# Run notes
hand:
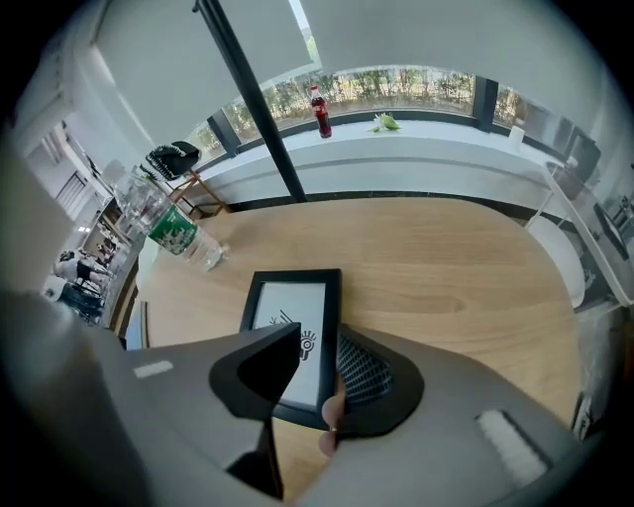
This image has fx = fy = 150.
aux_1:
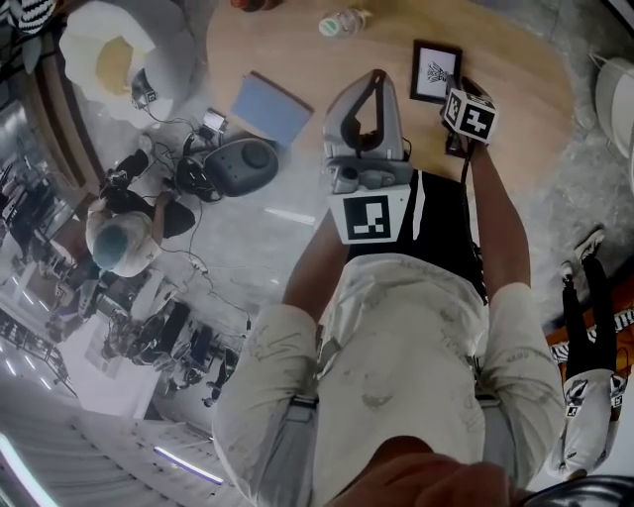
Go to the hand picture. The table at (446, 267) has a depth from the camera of 129 millimetres.
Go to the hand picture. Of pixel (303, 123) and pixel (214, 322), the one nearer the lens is pixel (214, 322).
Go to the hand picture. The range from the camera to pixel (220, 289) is 201 millimetres.
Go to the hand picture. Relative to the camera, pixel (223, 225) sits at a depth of 291 millimetres.
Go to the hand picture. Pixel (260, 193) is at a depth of 951 millimetres.
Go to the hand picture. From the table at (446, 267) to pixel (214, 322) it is 297 millimetres.
